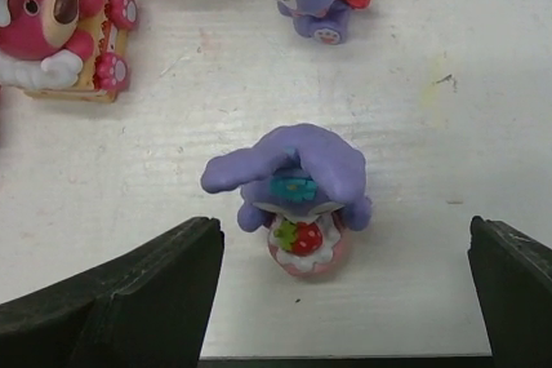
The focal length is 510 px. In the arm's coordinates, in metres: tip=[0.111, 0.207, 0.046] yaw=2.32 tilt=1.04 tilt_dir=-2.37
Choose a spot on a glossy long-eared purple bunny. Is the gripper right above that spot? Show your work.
Glossy long-eared purple bunny: pixel (290, 185)
Where the gripper would land: (339, 210)
Offset right in the picture ≈ -0.012 m
Offset up in the picture ≈ 0.006 m
Picture right, in the arm's axes = (cos(yaw), sin(yaw)) = (cos(2.32), sin(2.32)) = (-0.681, 0.732)
Picture up, in the arm's axes = (-sin(yaw), cos(yaw)) = (-0.732, -0.681)
Move = offset right · picture right + offset up · picture up = -0.012 · (-0.681, 0.732) + 0.006 · (-0.732, -0.681) = (0.004, -0.013) m
New position = tip + move = (0.111, 0.207) + (0.004, -0.013) = (0.115, 0.194) m
Length of the move = √(0.004² + (-0.013)²) = 0.014 m
Lined up (within 0.02 m)? 0.014 < 0.02, so yes
